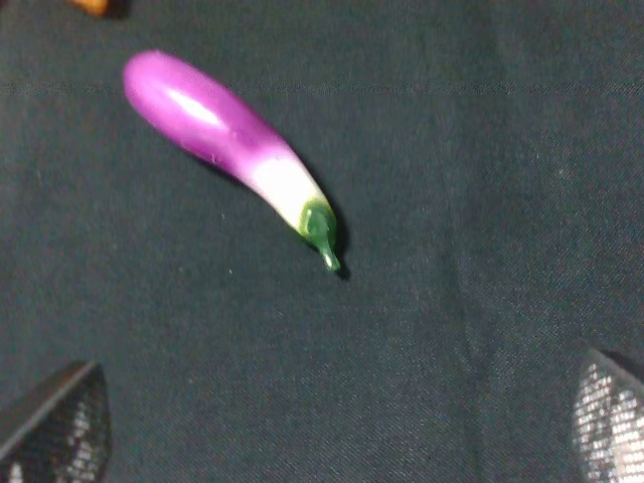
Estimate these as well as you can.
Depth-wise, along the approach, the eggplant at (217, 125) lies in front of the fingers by 27.2cm.
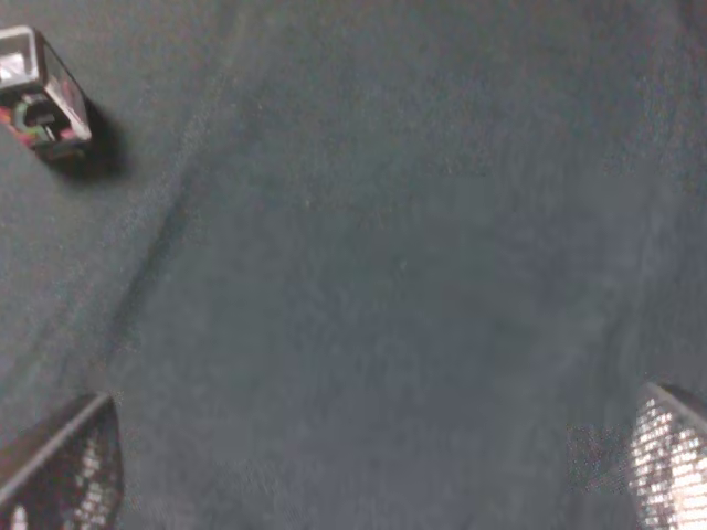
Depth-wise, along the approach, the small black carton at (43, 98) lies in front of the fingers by 31.1cm.
